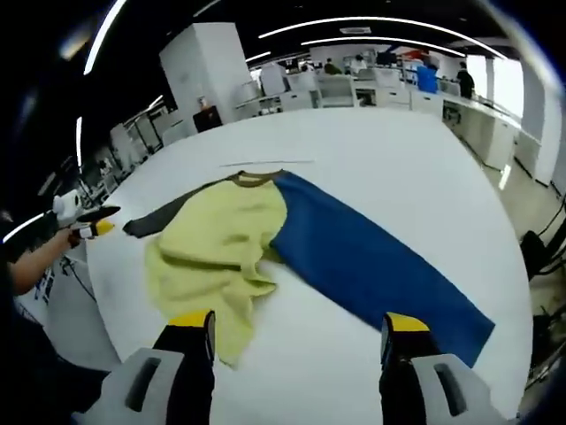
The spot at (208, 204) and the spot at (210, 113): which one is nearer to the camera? The spot at (208, 204).
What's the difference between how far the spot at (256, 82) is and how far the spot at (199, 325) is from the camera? About 77.0 inches.
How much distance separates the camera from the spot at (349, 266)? About 8.2 inches.
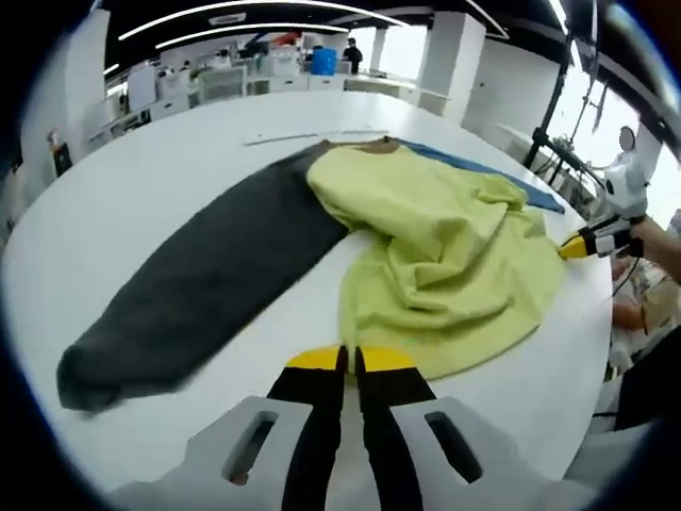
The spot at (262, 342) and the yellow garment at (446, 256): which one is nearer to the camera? The spot at (262, 342).
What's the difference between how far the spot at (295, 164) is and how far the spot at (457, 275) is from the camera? About 3.5 inches.
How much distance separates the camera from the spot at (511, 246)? About 8.1 inches.
